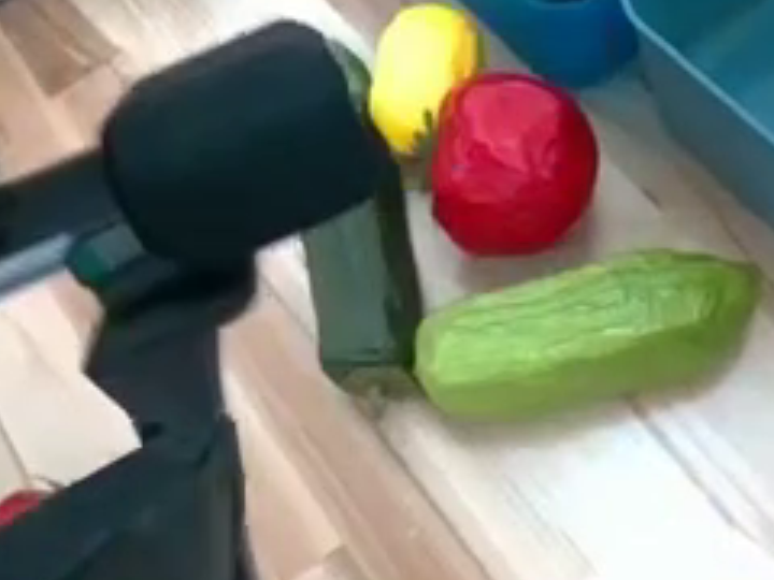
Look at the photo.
Hooking the cucumber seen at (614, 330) and towing it leftward across the picture would take it which way, away from the centre or toward the centre?
toward the centre

To fix the centring error on the cucumber, should the camera be rotated left or right?
right

If each object's y is its pixel distance from the top edge of the image, which is farther from zero, the cucumber or the red fruit seen at (511, 162)?
the cucumber

If the image were displayed upside down on a monitor, which of the cucumber or the red fruit seen at (511, 162) would a viewer see further up the screen?
the cucumber

